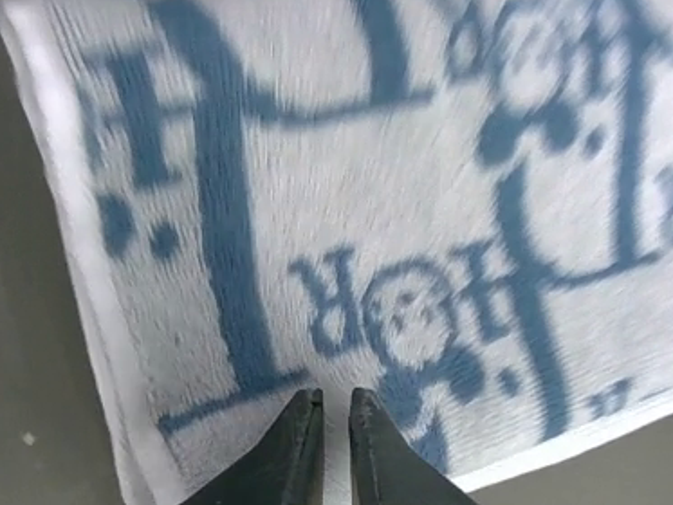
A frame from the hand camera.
Please tell me whether the point at (464, 336) or the point at (18, 379) is farther from the camera. Answer: point at (464, 336)
Please tell me whether the point at (150, 356) or the point at (599, 421) is farther from the camera. Answer: point at (599, 421)
Please tell me whether the point at (498, 213) or the point at (18, 8) is farther from the camera. Answer: point at (498, 213)
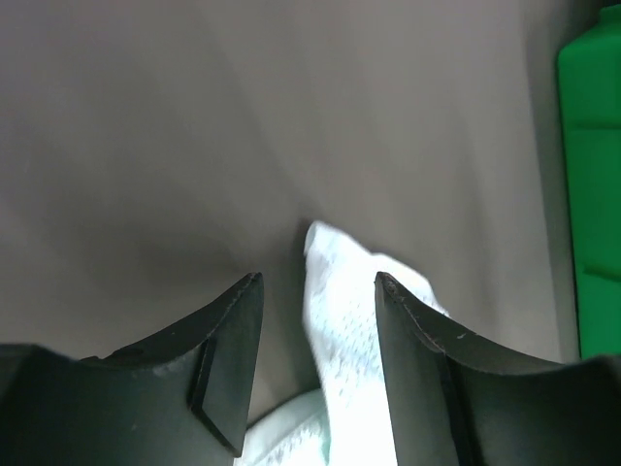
Please tell me whether the point at (277, 52) or the point at (566, 260) is farther from the camera. Answer: point at (566, 260)
Please tell me whether the point at (590, 124) or the point at (116, 286) is farther from the camera. Answer: point at (590, 124)
Please tell me whether the point at (355, 444) or the point at (537, 282) is farther from the camera. Answer: point at (537, 282)
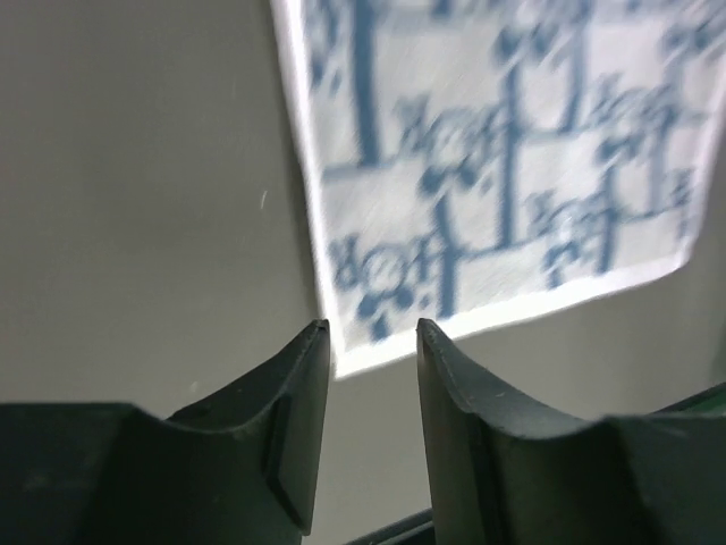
Please tell me whether the point at (499, 336) or the point at (529, 32) is farther from the camera. Answer: point at (499, 336)
Please tell me whether the point at (472, 293) or the point at (101, 221) is farther from the camera. Answer: point at (472, 293)
Please tell me whether the point at (89, 162) or the point at (600, 220) is farther from the camera. Answer: point at (600, 220)
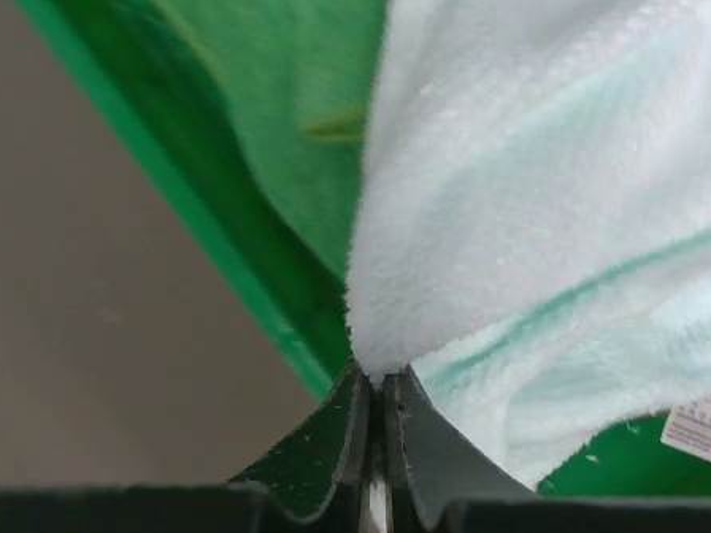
Please tell me whether the point at (29, 45) or the point at (540, 406) is farther from the camera. Answer: point at (29, 45)
Please tell me whether the point at (403, 387) or the point at (637, 227) is farther from the camera. Answer: point at (637, 227)
Please tell me whether the point at (76, 370) or the point at (316, 165) is farther from the camera. Answer: point at (76, 370)
